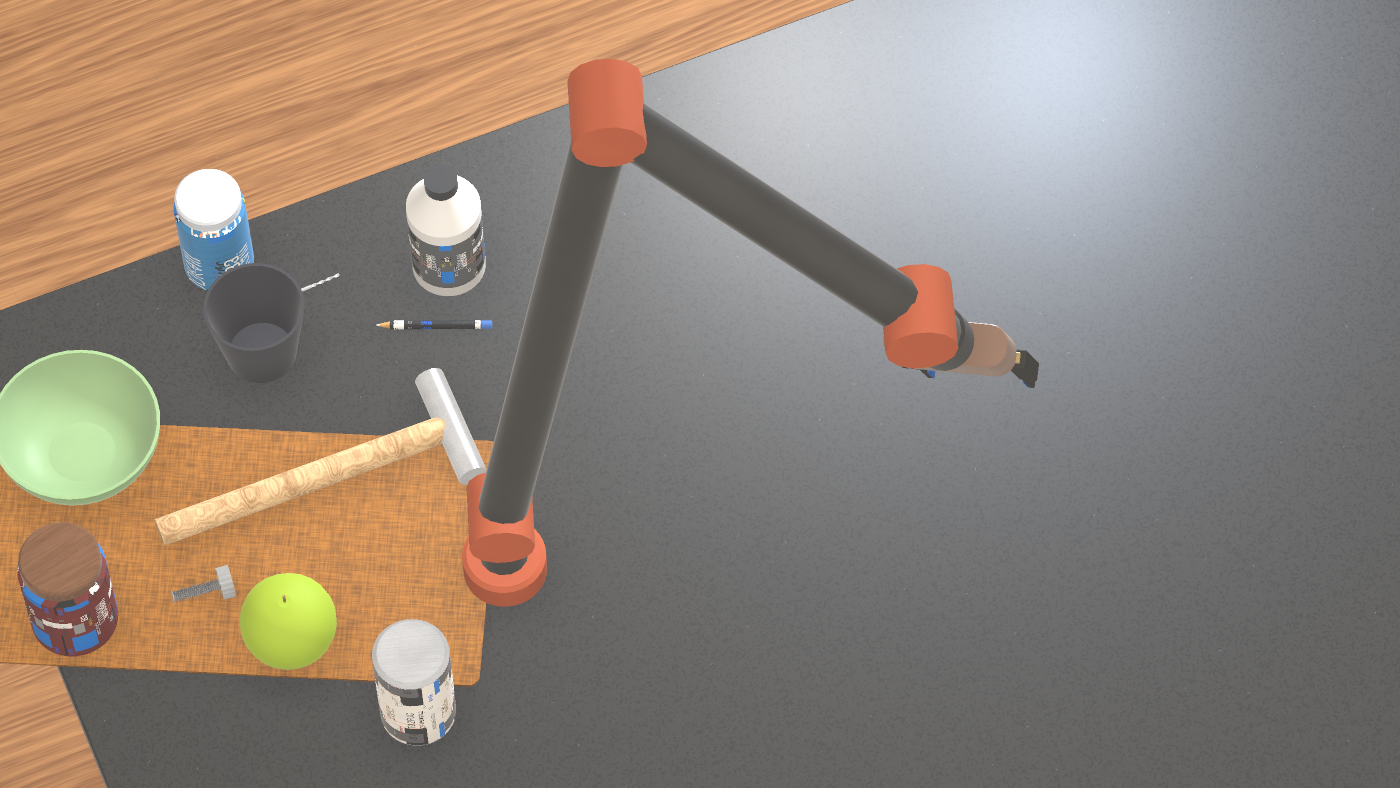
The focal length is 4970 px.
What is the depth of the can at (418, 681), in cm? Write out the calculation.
Real size ≈ 6.5 cm
Edges: (376, 687), (452, 677)
Size in the image = sqrt((452 - 376)^2 + (687 - 677)^2) = 77 px
Depth = focal length * real size / size in the image = 4970 * 6.5 / 77 = 419.5 cm
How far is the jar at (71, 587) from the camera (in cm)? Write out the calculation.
Real size ≈ 7.5 cm
Edges: (24, 600), (110, 578)
Size in the image = sqrt((110 - 24)^2 + (600 - 578)^2) = 89 px
Depth = focal length * real size / size in the image = 4970 * 7.5 / 89 = 418.8 cm
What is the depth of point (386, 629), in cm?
423.4
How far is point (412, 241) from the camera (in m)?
4.48
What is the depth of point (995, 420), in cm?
446.8
